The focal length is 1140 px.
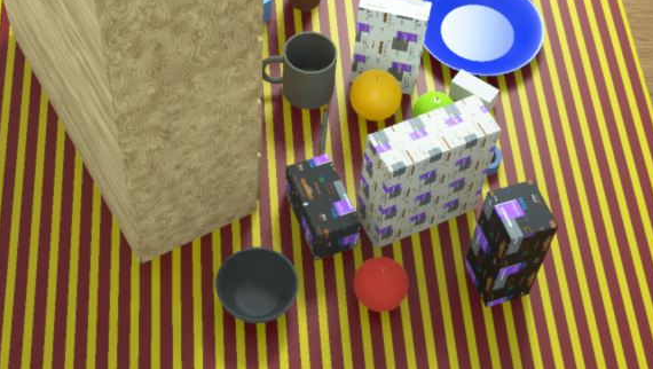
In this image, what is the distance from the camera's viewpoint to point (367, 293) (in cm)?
152.0

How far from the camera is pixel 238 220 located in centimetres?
163.1

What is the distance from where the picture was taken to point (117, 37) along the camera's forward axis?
3.894 feet

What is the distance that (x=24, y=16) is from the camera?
160.1 centimetres

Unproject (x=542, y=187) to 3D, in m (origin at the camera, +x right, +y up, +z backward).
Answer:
(0.318, -0.004, -1.690)

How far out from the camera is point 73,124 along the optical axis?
1.602 metres

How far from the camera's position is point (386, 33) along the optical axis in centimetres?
166.4

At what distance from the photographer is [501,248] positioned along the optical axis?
1461 millimetres

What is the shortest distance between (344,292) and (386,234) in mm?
101

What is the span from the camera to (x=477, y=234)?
5.029 feet

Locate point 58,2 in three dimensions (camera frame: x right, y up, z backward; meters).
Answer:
(-0.310, 0.210, -1.314)

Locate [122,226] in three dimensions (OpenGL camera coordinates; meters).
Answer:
(-0.286, -0.059, -1.591)

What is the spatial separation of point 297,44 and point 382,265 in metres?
0.395

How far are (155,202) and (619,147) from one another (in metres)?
0.719

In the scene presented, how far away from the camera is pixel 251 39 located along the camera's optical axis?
1.314 metres

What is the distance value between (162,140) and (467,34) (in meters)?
0.654
